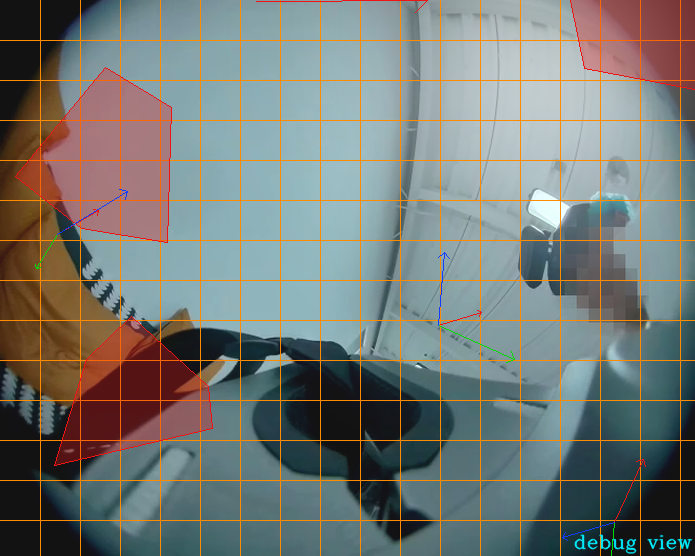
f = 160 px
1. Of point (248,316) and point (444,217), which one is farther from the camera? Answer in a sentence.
Seen from the camera, of point (444,217) and point (248,316) the further one is point (444,217).
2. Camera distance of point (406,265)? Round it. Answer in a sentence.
The distance from the camera to point (406,265) comes out to 8 ft.
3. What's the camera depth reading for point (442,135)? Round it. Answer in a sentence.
The range from the camera to point (442,135) is 4 ft.
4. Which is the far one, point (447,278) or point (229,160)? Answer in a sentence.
When point (447,278) and point (229,160) are compared by camera distance, the farther is point (447,278).
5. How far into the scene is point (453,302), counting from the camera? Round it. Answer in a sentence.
In camera coordinates, point (453,302) has a depth of 7 ft.
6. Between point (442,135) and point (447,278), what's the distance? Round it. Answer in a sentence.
The distance from point (442,135) to point (447,278) is 6 ft.
